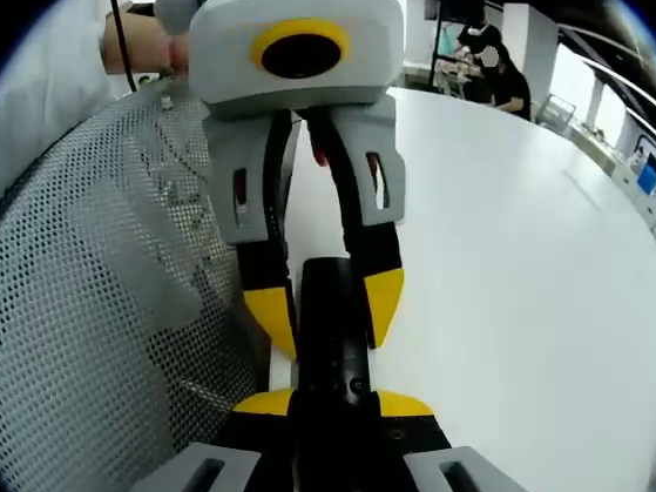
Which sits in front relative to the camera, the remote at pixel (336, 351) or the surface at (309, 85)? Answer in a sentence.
In this photo, of the remote at pixel (336, 351) and the surface at (309, 85), the one closer to the camera is the surface at (309, 85).
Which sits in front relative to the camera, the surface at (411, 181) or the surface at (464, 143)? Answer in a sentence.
In this photo, of the surface at (411, 181) and the surface at (464, 143), the one closer to the camera is the surface at (411, 181).
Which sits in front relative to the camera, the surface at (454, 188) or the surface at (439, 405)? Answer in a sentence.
In this photo, of the surface at (454, 188) and the surface at (439, 405), the one closer to the camera is the surface at (439, 405).
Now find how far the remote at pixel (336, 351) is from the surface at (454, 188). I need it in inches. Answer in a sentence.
The segment joining the surface at (454, 188) and the remote at pixel (336, 351) has a length of 9.0 in.
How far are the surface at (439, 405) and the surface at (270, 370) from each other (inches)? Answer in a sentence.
The real-world distance between the surface at (439, 405) and the surface at (270, 370) is approximately 4.0 in.
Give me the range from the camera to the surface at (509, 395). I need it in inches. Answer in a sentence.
The range from the camera to the surface at (509, 395) is 4.1 in.
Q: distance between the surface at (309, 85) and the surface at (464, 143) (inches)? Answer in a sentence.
The direct distance between the surface at (309, 85) and the surface at (464, 143) works out to 14.9 in.
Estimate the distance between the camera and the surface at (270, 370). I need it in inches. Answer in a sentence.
The surface at (270, 370) appears at a camera distance of 5.1 in.
